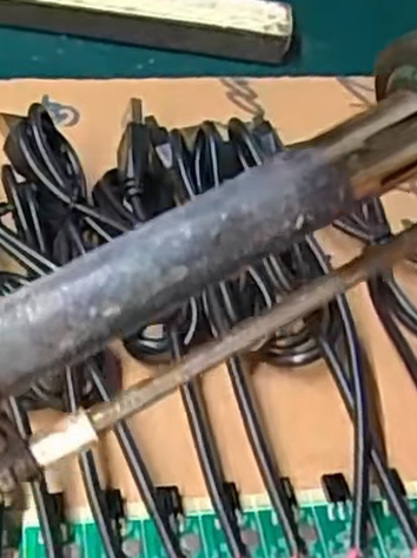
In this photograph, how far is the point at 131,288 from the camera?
0.377 ft

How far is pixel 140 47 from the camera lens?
0.391 meters

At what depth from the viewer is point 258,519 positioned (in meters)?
0.200

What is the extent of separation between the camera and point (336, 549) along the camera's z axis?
0.199 metres

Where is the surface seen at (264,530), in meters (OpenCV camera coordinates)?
(0.012, 0.057, 0.199)

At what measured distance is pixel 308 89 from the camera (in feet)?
1.076

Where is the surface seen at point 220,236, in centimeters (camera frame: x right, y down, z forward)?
(0.2, -0.6, 11.8)

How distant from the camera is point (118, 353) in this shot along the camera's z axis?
229 mm

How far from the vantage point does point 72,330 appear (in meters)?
0.113

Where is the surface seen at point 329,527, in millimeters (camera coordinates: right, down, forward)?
(27, 57, 202)

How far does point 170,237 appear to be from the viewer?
11.7 centimetres

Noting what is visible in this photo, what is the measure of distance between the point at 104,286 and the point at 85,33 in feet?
0.987

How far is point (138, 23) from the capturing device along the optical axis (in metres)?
0.385
